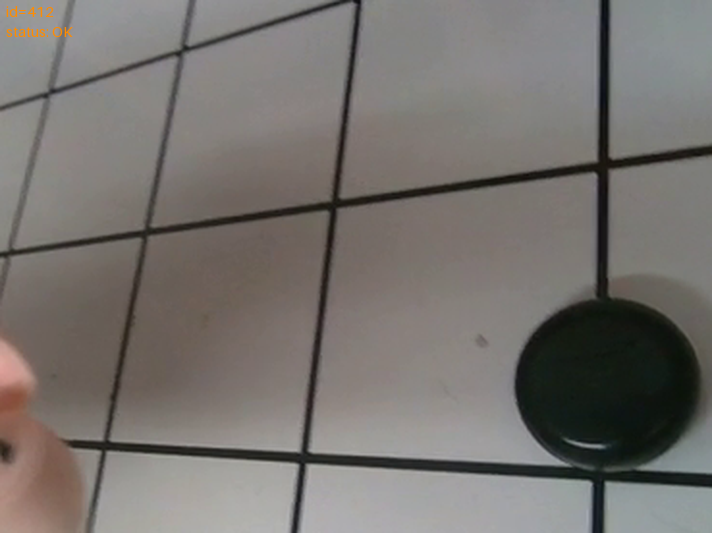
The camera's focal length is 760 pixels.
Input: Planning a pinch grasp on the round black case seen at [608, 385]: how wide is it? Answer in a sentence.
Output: Side to side, the width of the round black case seen at [608, 385] is about 1.9in.
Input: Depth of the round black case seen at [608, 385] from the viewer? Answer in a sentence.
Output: The round black case seen at [608, 385] has a depth from the camera of 8.2in.
